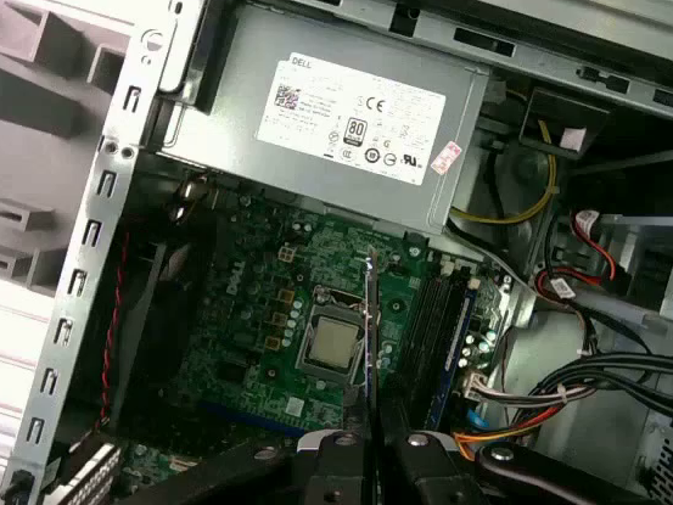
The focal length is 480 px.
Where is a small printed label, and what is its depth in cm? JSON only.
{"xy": [442, 163], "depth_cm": 22.2}
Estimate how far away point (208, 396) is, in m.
0.355
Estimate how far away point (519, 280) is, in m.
0.360
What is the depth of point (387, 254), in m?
0.362
